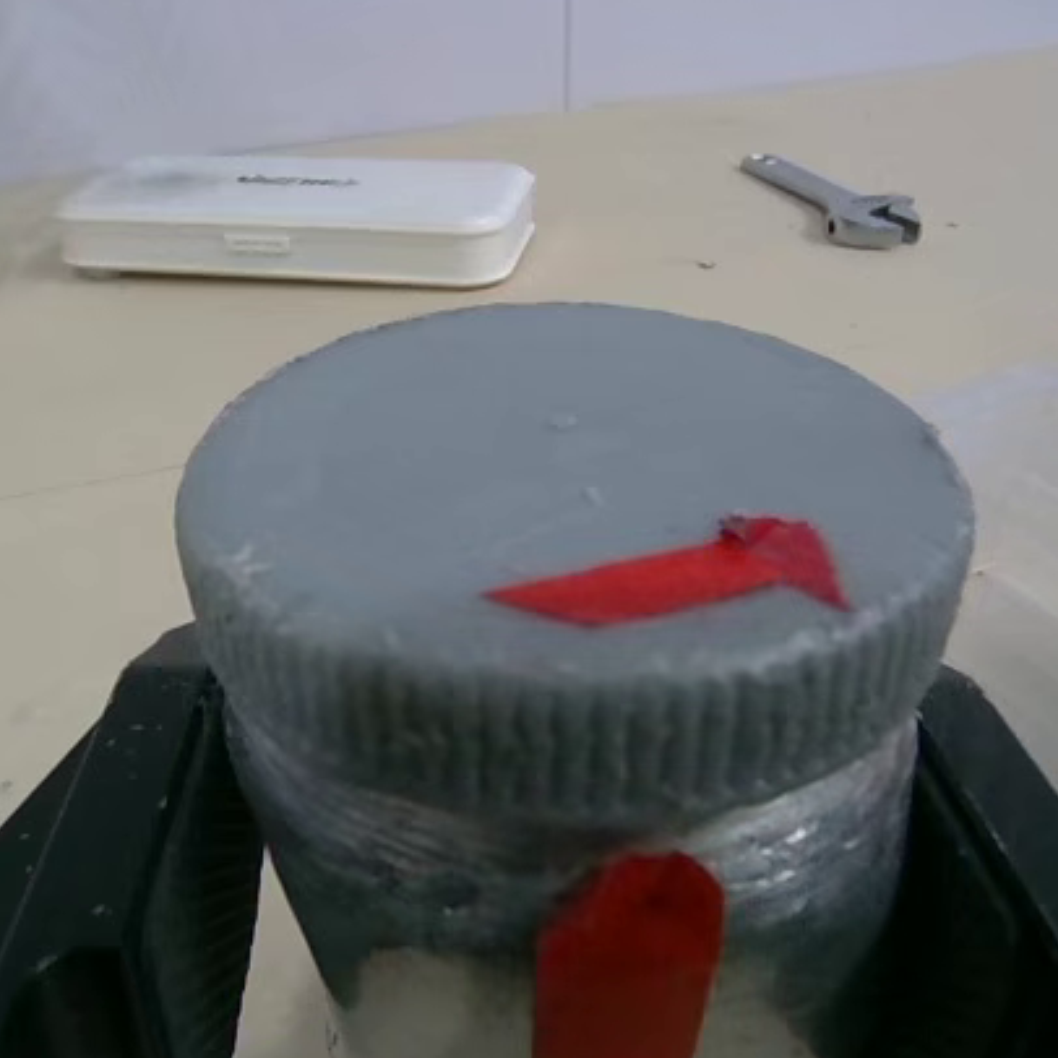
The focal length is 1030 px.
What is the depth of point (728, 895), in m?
0.059
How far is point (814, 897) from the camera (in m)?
0.061
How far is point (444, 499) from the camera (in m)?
0.062
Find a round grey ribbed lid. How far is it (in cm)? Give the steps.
Pixel: (428, 465)
Edge pixels: (183, 564), (965, 564)
Span in pixels = 965 - 183 = 782 px
Actual span ~ 4.6 cm
Distance = focal length * actual span / span in pixels = 1030 * 4.6 / 782 = 6.1 cm
